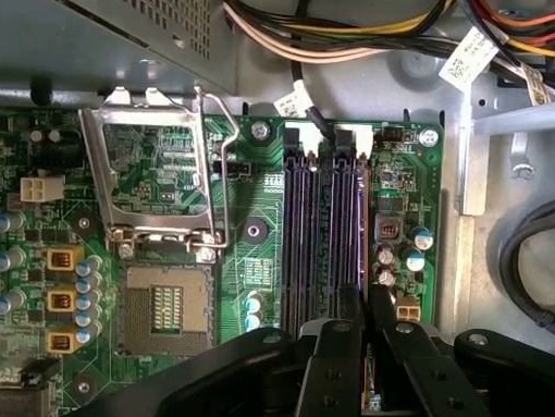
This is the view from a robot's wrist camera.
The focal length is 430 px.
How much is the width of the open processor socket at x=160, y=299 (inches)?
1.6 in
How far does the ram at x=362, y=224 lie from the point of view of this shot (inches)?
6.9 in
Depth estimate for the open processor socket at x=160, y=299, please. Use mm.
188 mm
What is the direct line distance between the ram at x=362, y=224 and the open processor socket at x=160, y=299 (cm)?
9.5 cm
